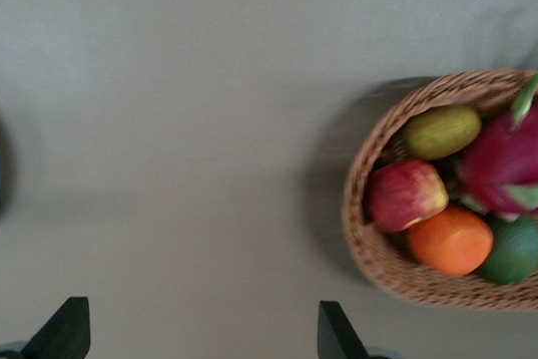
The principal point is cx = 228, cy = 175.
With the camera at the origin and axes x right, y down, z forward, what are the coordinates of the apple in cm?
16.2, 1.6, 35.3
